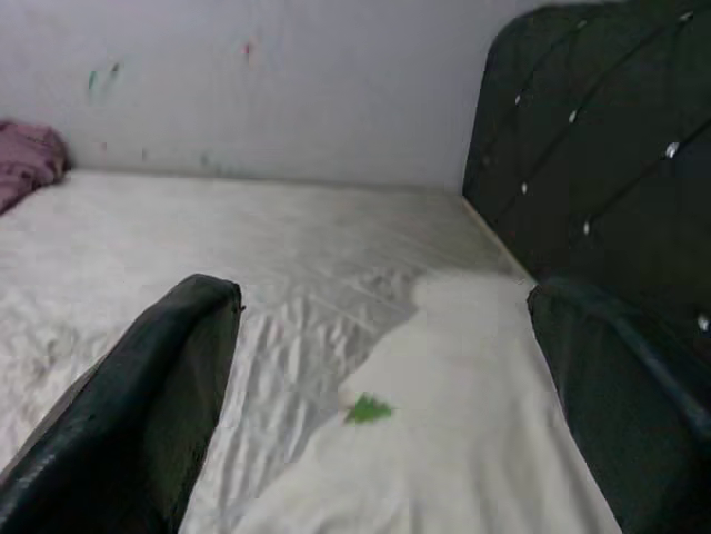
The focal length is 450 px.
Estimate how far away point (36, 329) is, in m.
0.725
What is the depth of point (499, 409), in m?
0.426
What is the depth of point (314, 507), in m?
0.364
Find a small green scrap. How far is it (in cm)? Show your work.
Location: (369, 409)
Opposite edges: (351, 408), (391, 408)
Size in the image = 391 - 351 = 40 px
Real size ≈ 4.0 cm
Distance = focal length · real size / size in the image = 450 · 4.0 / 40 = 45.0 cm
